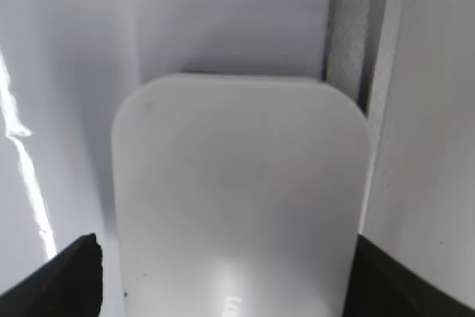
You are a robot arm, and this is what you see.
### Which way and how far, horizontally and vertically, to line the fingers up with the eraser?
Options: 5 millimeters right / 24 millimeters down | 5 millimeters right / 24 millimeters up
5 millimeters right / 24 millimeters up

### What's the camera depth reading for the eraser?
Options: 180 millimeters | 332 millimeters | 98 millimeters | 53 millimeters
98 millimeters

